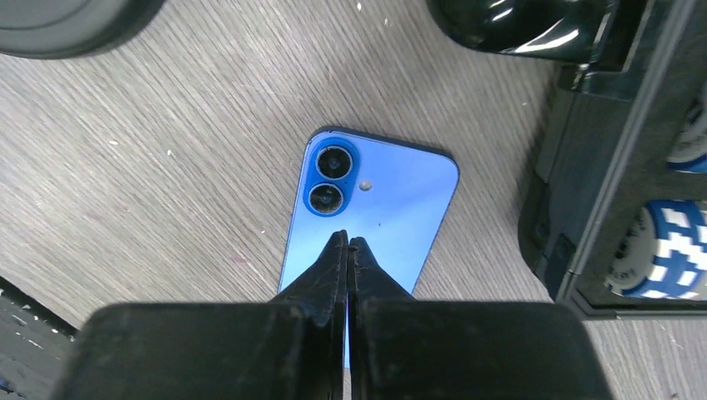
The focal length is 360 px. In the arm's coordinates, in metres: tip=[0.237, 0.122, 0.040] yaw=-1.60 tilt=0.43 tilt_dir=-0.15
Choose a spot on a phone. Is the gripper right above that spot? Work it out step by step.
Phone: at (376, 187)
Where the gripper would land: (346, 211)
Gap right in the image ≈ 0.014 m
Gap up in the image ≈ 0.013 m
Image right, in the arm's axes = (cos(yaw), sin(yaw)) = (cos(-1.60), sin(-1.60)) = (-0.029, -1.000)
Image up, in the arm's axes = (-sin(yaw), cos(yaw)) = (1.000, -0.029)
Move = gap right × image right + gap up × image up = 0.014 × (-0.029, -1.000) + 0.013 × (1.000, -0.029) = (0.013, -0.014) m
Target = tip + move = (0.237, 0.122) + (0.013, -0.014) = (0.250, 0.108) m
Length of the move = √(0.013² + (-0.014)²) = 0.019 m
Lined up (within 0.02 m)? 0.019 < 0.02, so yes
